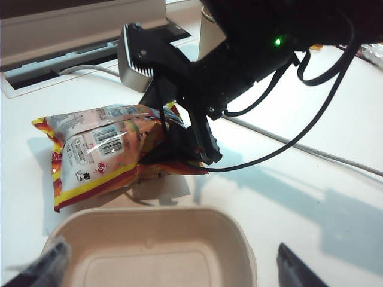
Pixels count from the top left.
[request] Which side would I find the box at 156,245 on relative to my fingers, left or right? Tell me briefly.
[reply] Should be left.
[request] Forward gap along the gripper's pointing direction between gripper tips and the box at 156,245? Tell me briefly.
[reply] Roughly 14.0cm ahead of the tips.
